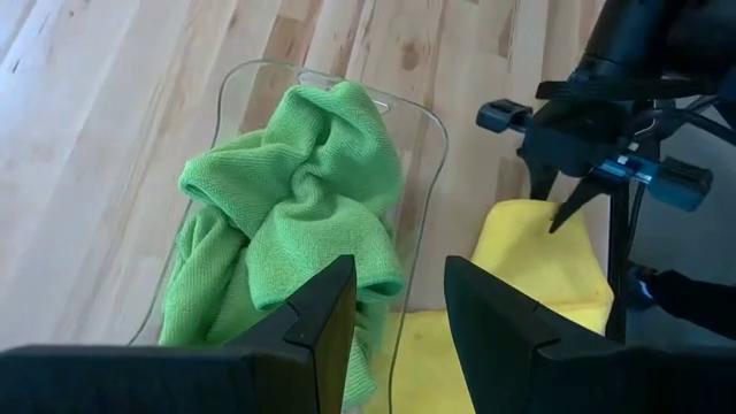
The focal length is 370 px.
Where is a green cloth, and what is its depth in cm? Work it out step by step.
Location: (294, 188)
Edges: (184, 224), (393, 249)
Apparent size = √((393 - 184)² + (249 - 224)²) = 210 px
Physical size ≈ 14.1 cm
Distance from the camera = focal length × physical size / apparent size = 370 × 14.1 / 210 = 24.8 cm
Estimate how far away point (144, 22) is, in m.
0.377
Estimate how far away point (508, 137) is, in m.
0.410
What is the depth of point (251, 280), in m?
0.238
